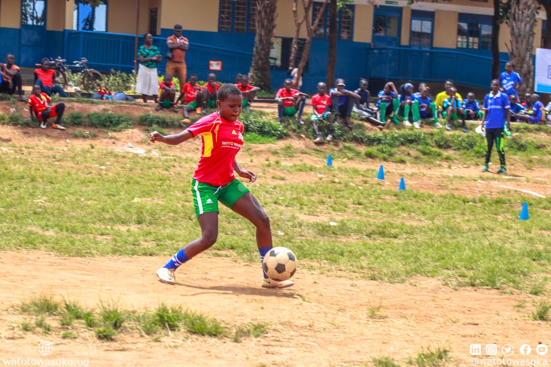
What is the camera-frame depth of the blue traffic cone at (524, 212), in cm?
1211.7
